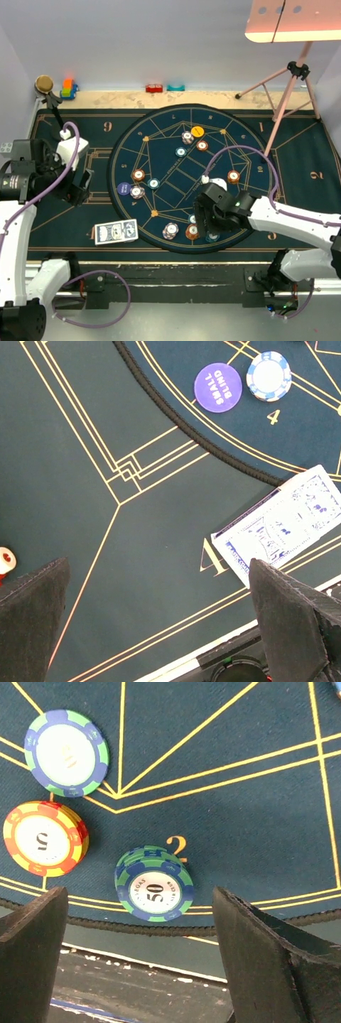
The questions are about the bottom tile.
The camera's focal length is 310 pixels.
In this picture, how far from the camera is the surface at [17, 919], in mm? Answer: 97 mm.
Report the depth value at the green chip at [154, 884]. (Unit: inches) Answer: 6.2 in.
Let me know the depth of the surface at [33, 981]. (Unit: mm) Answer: 99 mm.
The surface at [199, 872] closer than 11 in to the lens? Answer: Yep.
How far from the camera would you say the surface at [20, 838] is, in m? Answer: 0.147 m.
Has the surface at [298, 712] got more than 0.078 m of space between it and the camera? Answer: Yep.
